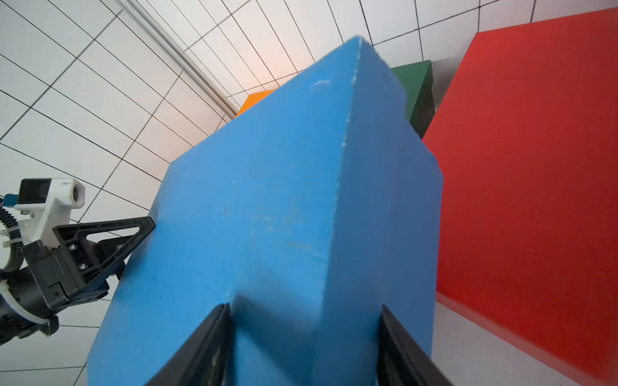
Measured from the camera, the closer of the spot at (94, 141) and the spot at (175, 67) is the spot at (94, 141).
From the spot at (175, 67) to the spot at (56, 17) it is 23.6 cm.
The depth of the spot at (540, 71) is 23.5 cm.
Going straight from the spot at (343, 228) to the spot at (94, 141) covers 69.6 cm.
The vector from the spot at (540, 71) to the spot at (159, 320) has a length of 42.4 cm.
